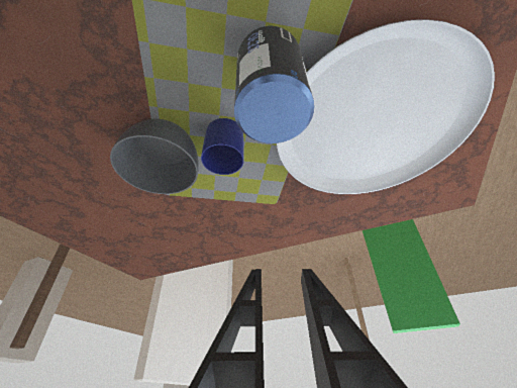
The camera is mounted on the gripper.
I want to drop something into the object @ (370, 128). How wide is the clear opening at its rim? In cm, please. 27.4 cm
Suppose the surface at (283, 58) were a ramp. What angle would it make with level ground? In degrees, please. 90°
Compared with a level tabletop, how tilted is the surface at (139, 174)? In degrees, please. 78°
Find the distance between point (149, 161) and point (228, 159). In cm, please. 13.2 cm
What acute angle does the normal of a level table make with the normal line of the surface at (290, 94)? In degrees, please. 0°
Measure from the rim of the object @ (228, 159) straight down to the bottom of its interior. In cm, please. 5.4 cm
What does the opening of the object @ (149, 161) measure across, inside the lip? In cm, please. 11.1 cm
